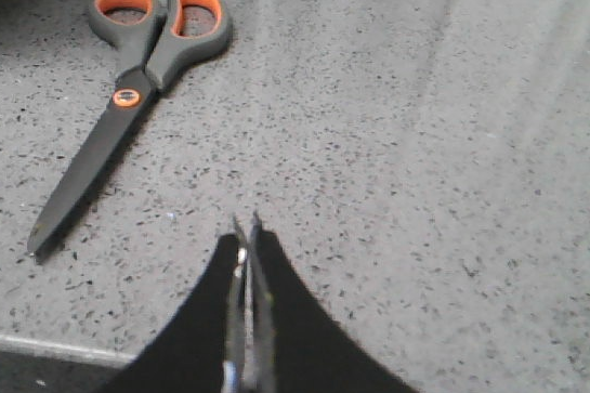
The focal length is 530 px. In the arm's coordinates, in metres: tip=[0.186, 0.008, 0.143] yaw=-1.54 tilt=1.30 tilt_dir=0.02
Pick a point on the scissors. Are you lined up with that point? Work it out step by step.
Scissors: pixel (142, 62)
Spot straight below the gripper: (246, 366)
Error right in the picture ~ -0.047 m
Error up in the picture ~ 0.142 m
Picture right, in the arm's axes = (cos(yaw), sin(yaw)) = (cos(-1.54), sin(-1.54)) = (0.031, -1.000)
Picture up, in the arm's axes = (-sin(yaw), cos(yaw)) = (1.000, 0.031)
Move = error right * picture right + error up * picture up = -0.047 * (0.031, -1.000) + 0.142 * (1.000, 0.031) = (0.141, 0.051) m
Target = tip + move = (0.186, 0.008) + (0.141, 0.051) = (0.327, 0.059) m
Length of the move = sqrt(0.141**2 + 0.051**2) = 0.150 m
Lined up (within 0.02 m)? 0.150 >= 0.02, so no
